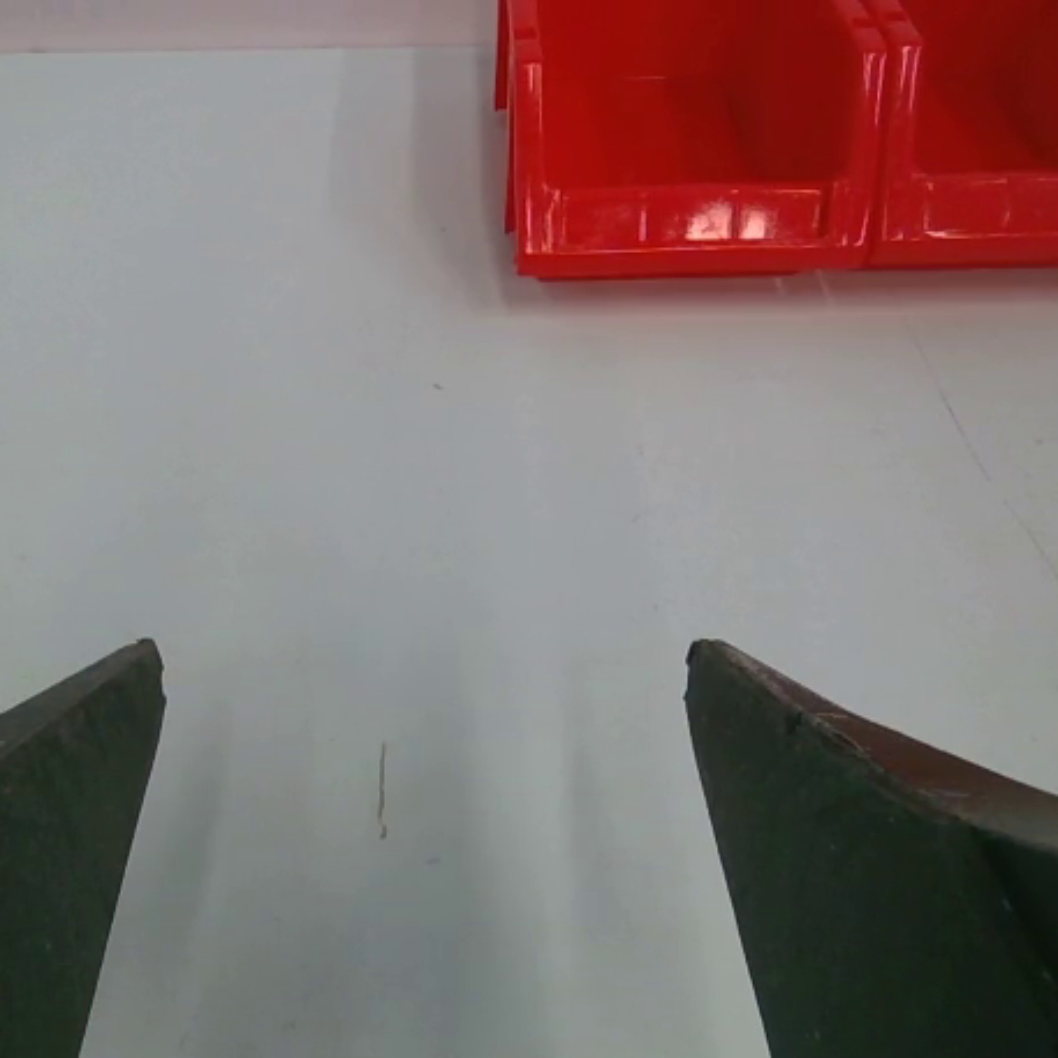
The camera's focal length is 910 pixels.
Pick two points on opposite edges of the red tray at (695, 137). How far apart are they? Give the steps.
True size: about 12.3 cm
Opposite edges: (510, 138), (878, 138)
Size in pixels = 878 - 510 = 368 px
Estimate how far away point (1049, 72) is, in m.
0.37
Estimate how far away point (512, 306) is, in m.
0.35
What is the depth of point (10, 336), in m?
0.35
